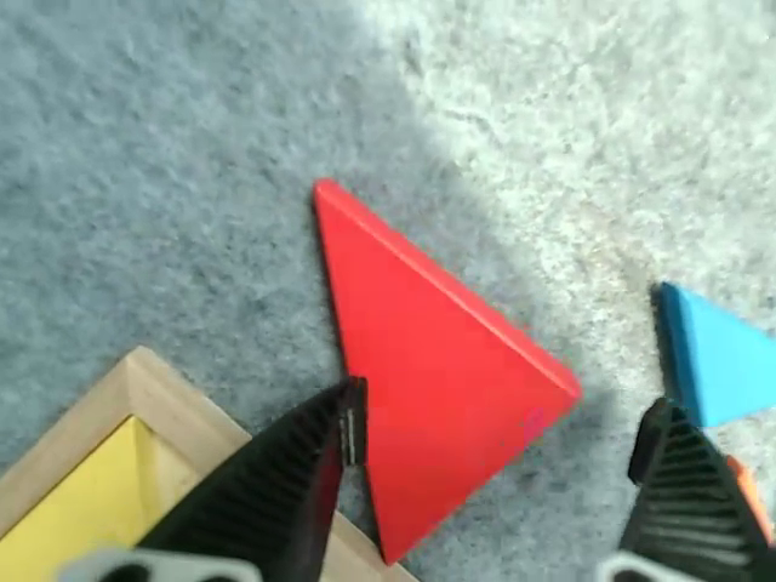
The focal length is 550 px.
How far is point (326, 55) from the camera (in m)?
0.108
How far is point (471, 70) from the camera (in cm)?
11.0
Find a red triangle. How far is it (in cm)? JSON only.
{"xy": [464, 391], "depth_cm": 11.5}
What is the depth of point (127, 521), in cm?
12.7
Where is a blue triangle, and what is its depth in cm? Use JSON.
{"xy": [723, 357], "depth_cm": 12.0}
